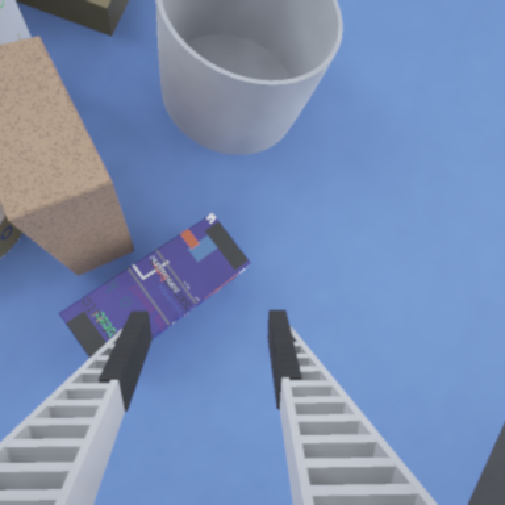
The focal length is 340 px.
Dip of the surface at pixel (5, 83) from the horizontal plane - 0 degrees
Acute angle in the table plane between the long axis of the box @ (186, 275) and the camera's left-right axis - 39 degrees
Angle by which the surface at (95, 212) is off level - 90 degrees
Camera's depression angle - 69 degrees
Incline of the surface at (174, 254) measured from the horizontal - 0 degrees
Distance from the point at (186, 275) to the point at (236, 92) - 10.8 centimeters
